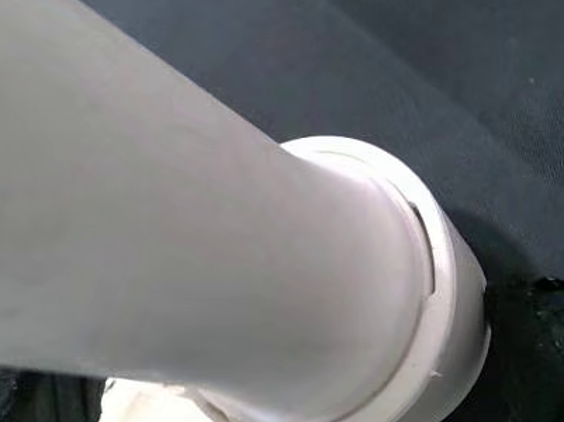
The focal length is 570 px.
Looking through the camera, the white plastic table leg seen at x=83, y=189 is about five centimetres away.
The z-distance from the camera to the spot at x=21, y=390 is seven centimetres.
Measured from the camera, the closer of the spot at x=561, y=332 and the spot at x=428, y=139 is the spot at x=561, y=332.
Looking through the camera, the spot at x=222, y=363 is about seven centimetres away.
